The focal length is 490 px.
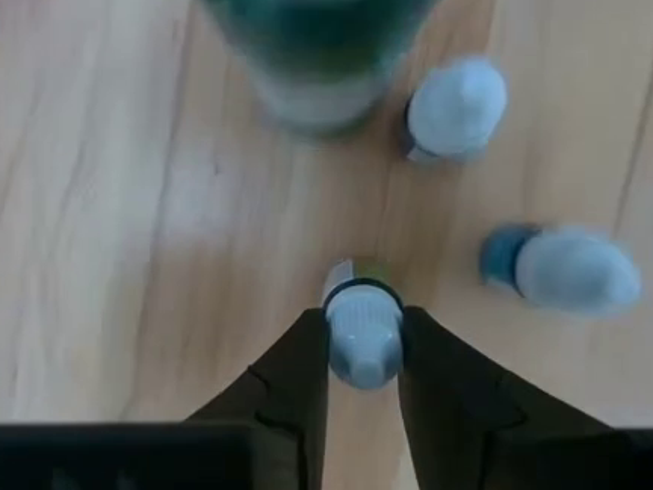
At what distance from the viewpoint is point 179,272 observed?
129 mm

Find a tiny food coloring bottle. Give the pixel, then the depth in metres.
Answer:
(362, 331), 0.093 metres

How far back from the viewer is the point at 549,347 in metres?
0.130

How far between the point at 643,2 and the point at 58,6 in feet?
0.485

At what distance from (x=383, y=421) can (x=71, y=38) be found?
5.08 inches

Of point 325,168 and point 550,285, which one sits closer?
point 550,285

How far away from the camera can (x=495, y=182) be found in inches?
4.98

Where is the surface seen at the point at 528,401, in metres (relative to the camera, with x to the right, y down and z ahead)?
(0.027, 0.021, 0.065)

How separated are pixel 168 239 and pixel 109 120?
0.034 m

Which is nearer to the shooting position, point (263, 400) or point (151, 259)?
point (263, 400)

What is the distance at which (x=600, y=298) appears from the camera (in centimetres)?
8.7

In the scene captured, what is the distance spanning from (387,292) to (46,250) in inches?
3.59

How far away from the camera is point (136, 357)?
0.131 meters

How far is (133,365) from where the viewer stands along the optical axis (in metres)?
0.131

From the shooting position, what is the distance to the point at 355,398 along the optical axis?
13.1 centimetres

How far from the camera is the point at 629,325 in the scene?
129 millimetres

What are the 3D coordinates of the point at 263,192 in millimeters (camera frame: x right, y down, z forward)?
(-16, -13, 127)
